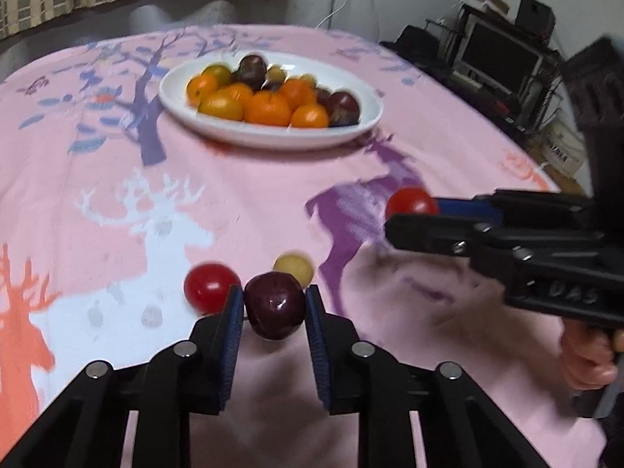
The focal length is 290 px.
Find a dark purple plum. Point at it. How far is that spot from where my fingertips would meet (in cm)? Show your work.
Where the fingertips would meet: pixel (272, 298), depth ≈ 13.1 cm
Dark purple plum: pixel (274, 305), depth ≈ 10.9 cm
Forward = object depth - fingertip depth = 10.9 - 13.1 = -2.2 cm
Right of the fingertips ≈ 0.1 cm
Down from the fingertips ≈ -0.3 cm
Straight-line distance = √(forward² + right² + down²) = √((-2.2)² + 0.1² + (-0.3)²) = 2.2 cm
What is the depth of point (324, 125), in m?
0.25
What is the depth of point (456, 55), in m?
1.17
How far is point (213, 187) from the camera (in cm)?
21.9
